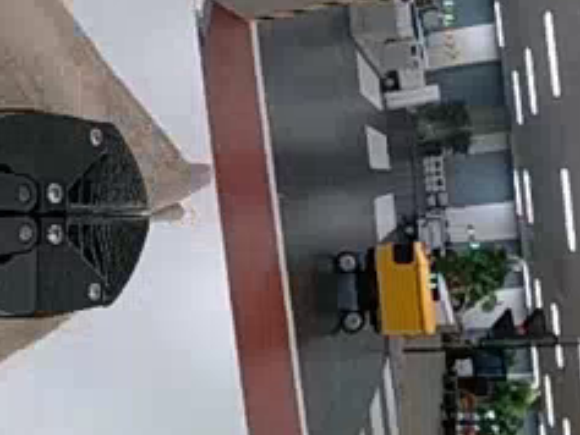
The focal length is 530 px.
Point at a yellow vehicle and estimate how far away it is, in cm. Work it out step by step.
Position in the image: (385, 284)
Endpoints: (382, 245), (389, 332)
Span in pixels = √((389 − 382)² + (332 − 245)²) = 87 px
Real span ≈ 69.4 cm
Distance = focal length × real span / span in pixels = 530 × 69.4 / 87 = 422.8 cm
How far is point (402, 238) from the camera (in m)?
9.01
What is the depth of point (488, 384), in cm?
1289.1
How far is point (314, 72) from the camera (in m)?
4.71
